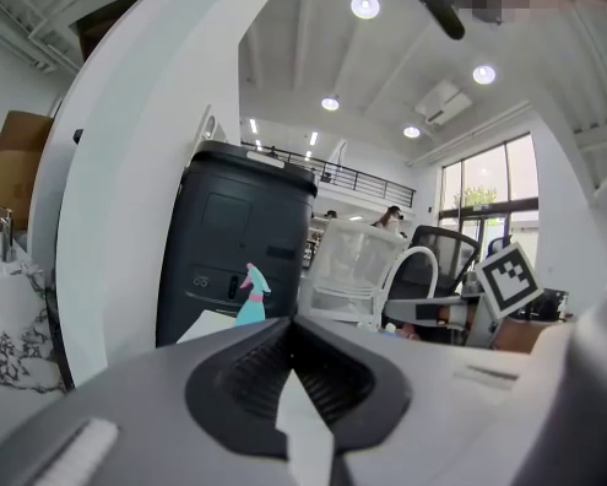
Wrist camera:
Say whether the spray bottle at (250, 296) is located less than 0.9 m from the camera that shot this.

Yes.

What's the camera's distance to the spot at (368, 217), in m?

Looks like 6.40 m.

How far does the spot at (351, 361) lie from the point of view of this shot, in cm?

Its depth is about 7 cm.

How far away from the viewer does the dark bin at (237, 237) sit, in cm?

It's 61 cm away.

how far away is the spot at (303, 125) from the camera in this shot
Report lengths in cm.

It's 526 cm away.

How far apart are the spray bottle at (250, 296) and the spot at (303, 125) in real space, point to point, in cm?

approx 621 cm

